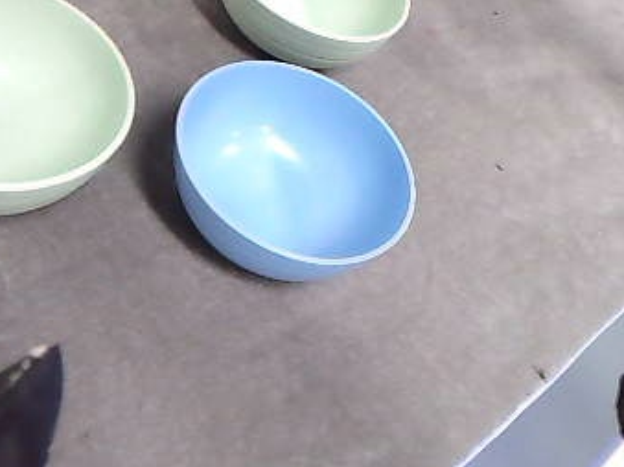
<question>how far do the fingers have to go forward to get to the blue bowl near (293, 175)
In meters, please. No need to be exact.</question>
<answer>0.36</answer>
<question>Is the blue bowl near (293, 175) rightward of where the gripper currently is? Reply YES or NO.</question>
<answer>NO.</answer>
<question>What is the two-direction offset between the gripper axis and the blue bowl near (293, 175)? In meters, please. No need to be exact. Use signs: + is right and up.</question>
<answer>-0.03, -0.09</answer>
